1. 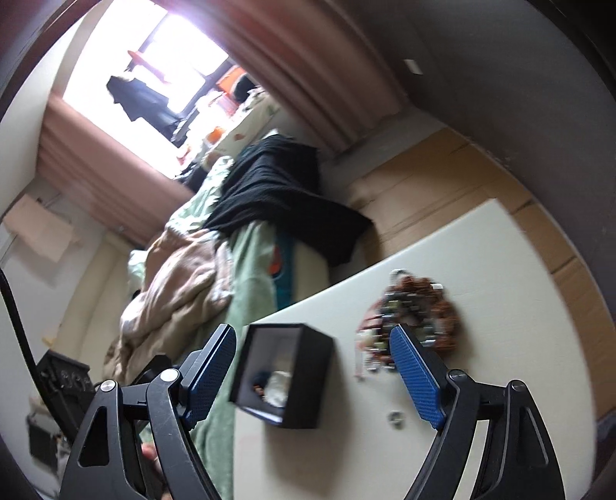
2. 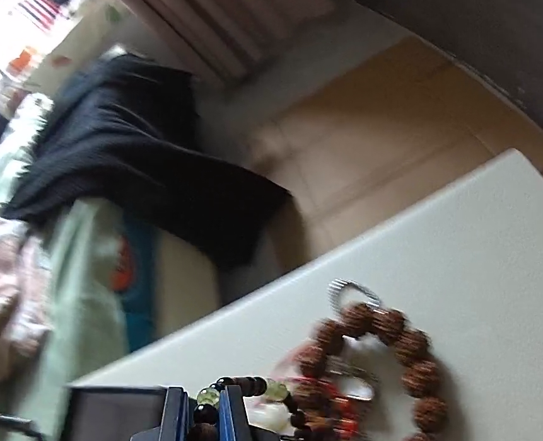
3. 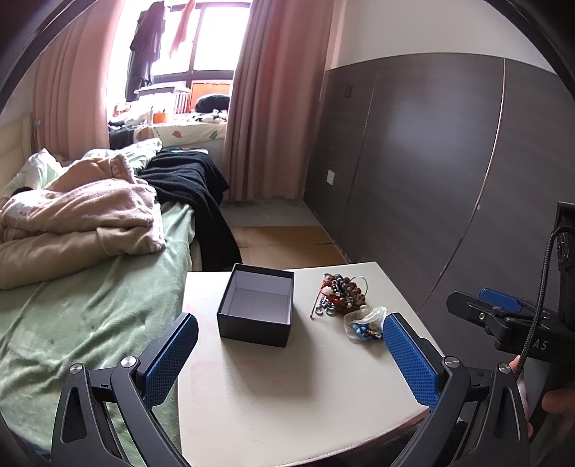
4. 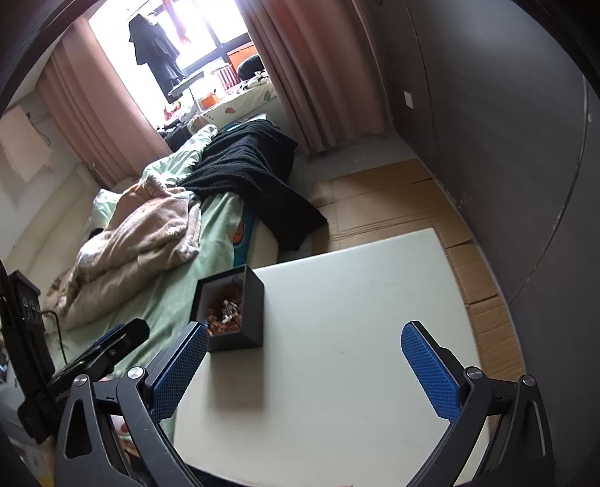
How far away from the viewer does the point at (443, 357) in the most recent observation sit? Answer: 73 millimetres
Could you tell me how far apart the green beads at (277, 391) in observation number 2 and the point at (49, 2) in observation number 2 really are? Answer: 2309 millimetres
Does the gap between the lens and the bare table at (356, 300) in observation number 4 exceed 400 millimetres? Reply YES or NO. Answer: NO
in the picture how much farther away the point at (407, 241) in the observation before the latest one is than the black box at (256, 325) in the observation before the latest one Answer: 517 millimetres
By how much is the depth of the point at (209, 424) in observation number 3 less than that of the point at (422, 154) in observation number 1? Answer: 753 millimetres
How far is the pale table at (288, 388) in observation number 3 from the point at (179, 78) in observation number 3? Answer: 2690 millimetres
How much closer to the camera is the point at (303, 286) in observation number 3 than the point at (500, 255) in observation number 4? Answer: 116 millimetres
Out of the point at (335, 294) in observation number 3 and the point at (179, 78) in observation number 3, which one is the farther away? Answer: the point at (179, 78) in observation number 3
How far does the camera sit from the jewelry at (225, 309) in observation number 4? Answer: 347 millimetres
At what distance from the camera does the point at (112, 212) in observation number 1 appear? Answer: 1539 millimetres
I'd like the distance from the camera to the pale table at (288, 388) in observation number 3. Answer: 250 millimetres
